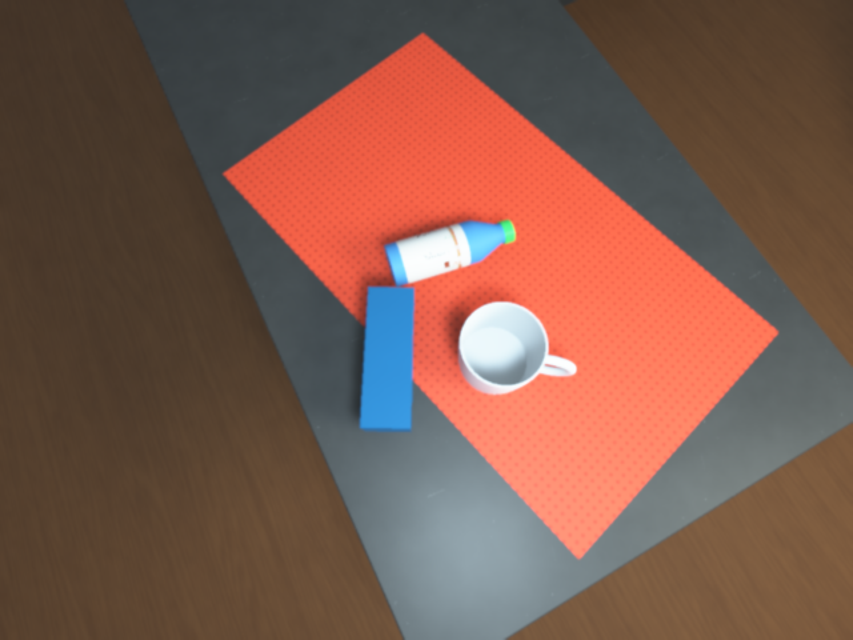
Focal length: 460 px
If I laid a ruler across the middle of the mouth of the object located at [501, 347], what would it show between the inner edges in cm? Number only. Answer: 9
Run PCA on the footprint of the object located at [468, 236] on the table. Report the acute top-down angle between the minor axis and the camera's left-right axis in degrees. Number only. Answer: 70
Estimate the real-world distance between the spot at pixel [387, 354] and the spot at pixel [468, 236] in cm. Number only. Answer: 18
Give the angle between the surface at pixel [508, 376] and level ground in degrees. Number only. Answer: 0
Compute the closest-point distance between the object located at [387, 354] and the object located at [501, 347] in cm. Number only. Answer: 5
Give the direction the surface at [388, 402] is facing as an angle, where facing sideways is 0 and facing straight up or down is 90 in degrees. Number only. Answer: 90
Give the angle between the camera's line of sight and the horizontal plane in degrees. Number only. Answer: 73
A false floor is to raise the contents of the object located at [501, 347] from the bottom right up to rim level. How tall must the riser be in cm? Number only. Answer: 8
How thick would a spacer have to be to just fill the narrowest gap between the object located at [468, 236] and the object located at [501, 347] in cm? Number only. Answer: 8
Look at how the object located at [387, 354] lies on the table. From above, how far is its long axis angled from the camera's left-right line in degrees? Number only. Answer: 89
